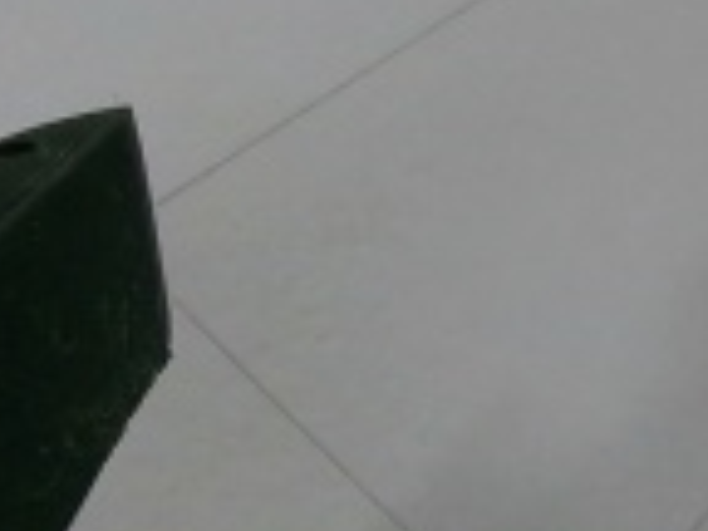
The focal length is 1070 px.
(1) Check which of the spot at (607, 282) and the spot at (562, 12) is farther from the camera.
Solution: spot at (562, 12)
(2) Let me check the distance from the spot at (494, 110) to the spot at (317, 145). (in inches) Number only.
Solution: 1.1
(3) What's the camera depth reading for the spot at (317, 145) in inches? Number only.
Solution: 6.7
